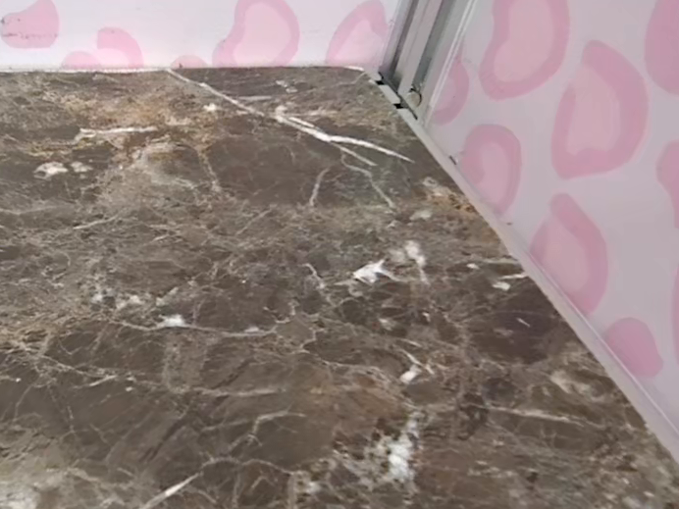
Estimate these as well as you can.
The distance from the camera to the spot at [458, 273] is 32.8 centimetres.
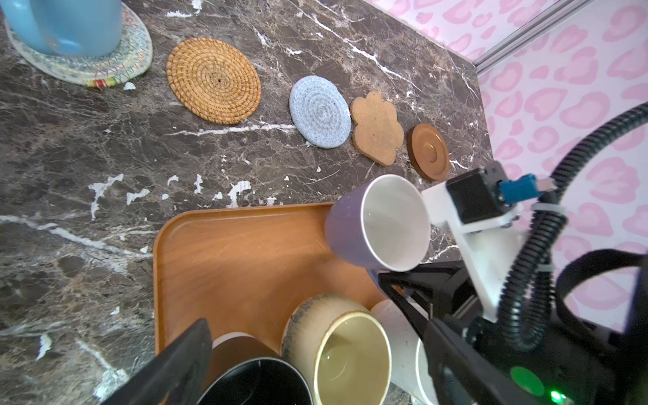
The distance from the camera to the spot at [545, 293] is 13.3 centimetres.
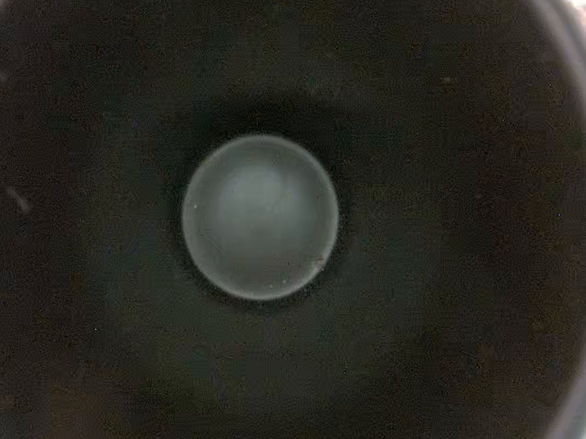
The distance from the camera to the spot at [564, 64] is 5.0 centimetres.
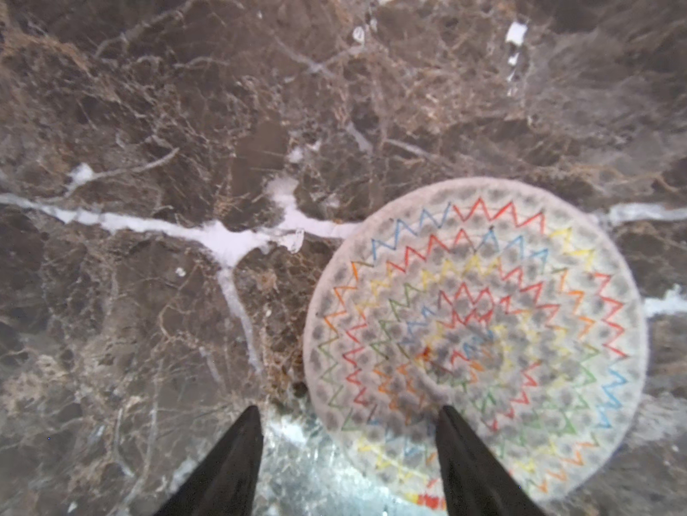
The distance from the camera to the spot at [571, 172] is 9.2 centimetres.
